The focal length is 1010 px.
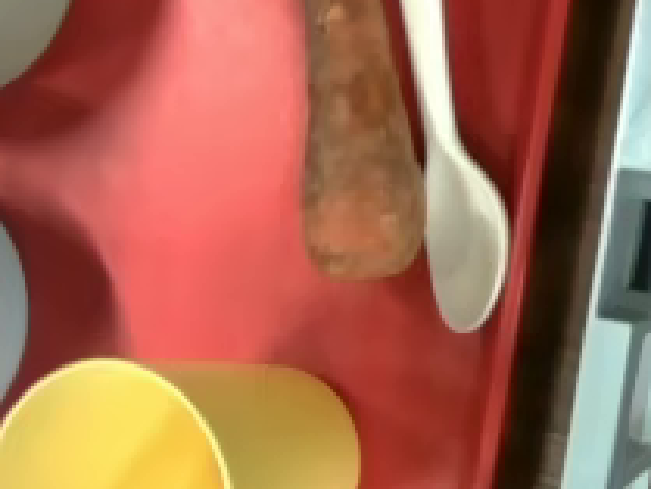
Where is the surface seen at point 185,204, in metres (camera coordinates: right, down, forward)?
(-0.044, -0.014, 0.360)

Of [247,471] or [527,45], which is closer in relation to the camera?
[247,471]

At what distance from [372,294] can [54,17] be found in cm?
15.3

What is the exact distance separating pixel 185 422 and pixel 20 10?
14.7cm

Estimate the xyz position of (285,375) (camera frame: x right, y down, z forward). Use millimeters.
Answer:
(-10, 40, 324)

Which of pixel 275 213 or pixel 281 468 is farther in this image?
pixel 275 213

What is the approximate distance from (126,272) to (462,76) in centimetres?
14.0

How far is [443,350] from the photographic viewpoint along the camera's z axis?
1.021ft

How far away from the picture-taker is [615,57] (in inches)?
11.28

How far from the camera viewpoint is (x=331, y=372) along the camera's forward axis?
0.331 metres

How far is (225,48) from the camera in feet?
1.160

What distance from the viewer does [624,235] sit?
197mm

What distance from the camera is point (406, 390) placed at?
318 mm

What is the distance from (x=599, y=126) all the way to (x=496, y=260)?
0.164ft

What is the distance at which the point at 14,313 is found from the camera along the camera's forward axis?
38.4cm

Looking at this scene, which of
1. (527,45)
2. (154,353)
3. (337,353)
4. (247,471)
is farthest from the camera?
(154,353)

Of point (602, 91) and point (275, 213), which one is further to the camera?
point (275, 213)

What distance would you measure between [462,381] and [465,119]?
7.9 centimetres

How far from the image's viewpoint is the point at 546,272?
0.297 metres

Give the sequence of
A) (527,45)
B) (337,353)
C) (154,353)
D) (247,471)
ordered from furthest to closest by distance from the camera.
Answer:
(154,353) > (337,353) > (527,45) > (247,471)

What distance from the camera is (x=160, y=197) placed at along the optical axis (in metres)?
0.366

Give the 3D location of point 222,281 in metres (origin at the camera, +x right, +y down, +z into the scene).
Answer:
(-0.031, 0.012, 0.352)

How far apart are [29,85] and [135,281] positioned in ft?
0.279
